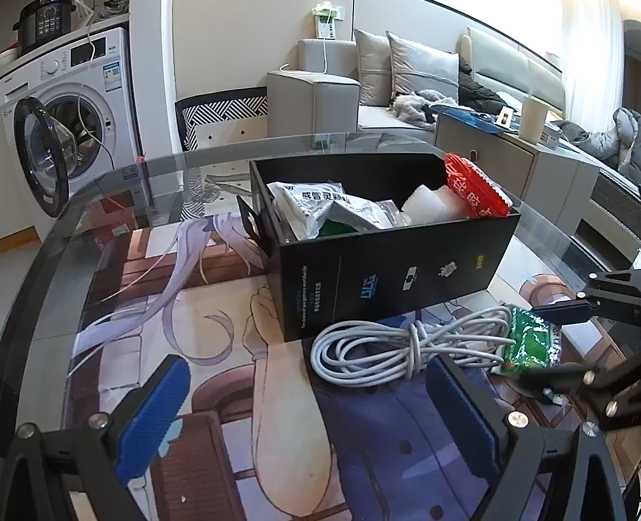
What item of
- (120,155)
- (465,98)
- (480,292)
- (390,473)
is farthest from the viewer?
(465,98)

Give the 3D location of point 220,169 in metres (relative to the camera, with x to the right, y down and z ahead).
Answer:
(-0.148, -0.135, 0.409)

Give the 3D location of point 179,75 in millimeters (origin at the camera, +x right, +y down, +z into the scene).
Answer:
(-748, -1011, 1251)

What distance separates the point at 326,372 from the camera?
15.7 cm

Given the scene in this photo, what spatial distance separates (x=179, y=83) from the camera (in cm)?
128.0

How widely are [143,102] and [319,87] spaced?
67.2cm

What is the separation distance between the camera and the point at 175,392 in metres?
0.089

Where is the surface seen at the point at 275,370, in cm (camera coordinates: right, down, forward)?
(-2.6, 6.4, 16.3)

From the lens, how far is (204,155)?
462 mm

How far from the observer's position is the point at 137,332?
0.570 ft

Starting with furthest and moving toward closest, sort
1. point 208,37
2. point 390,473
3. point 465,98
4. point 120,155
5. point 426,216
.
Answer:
point 465,98, point 208,37, point 120,155, point 426,216, point 390,473

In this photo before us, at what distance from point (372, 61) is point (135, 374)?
1676 mm

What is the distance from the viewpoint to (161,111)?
93.5 cm

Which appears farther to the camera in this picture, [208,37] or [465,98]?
[465,98]

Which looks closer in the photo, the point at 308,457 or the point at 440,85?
the point at 308,457

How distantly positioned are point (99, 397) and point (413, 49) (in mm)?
1710

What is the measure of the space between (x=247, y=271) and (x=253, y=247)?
31mm

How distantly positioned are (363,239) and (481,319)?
0.360 feet

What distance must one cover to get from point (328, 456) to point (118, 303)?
18.7cm

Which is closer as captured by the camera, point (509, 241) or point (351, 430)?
point (351, 430)

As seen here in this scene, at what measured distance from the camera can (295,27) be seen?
129.4 cm

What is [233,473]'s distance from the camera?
113mm

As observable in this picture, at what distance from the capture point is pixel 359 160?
0.243 meters
